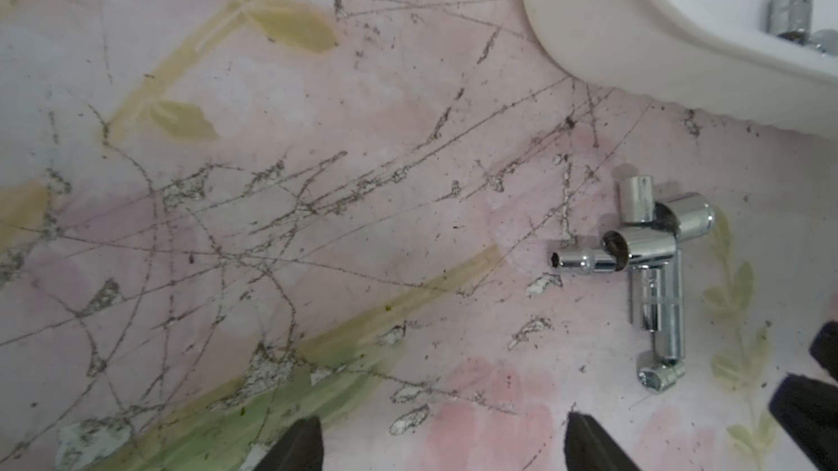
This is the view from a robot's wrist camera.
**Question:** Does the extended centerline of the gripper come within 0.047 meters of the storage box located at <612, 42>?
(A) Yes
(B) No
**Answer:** (B)

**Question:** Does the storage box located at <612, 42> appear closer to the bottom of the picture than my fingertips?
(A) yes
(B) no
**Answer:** (B)

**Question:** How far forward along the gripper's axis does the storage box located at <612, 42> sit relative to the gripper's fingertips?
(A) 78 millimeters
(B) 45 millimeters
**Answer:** (A)

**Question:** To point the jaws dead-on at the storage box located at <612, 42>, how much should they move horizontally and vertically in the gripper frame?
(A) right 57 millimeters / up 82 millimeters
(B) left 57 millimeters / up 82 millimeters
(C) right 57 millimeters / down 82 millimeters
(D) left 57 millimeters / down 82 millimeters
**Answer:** (A)

